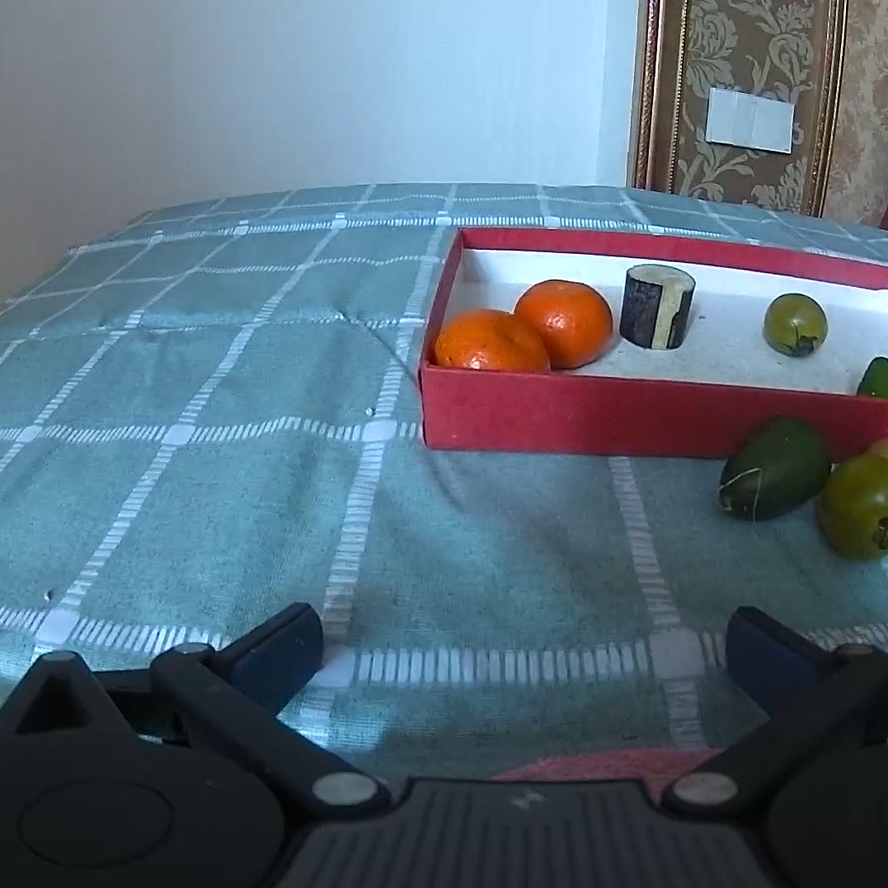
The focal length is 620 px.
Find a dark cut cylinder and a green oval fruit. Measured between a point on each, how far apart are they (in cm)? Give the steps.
Dark cut cylinder: at (659, 293), depth ≈ 27.3 cm
Green oval fruit: at (778, 467), depth ≈ 18.6 cm
Difference in the image plane ≈ 8.3 cm
Depth difference = 27.3 − 18.6 = 8.7 cm
Straight-line distance = √(difference in the image plane² + depth difference²) = √(8.3² + 8.7²) = 12.0 cm
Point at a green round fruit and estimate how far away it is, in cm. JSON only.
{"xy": [870, 501], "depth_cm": 16.8}
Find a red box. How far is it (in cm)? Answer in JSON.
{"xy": [608, 412], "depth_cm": 21.0}
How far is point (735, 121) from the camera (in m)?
0.801
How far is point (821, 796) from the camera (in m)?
0.052
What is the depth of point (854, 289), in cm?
36.5
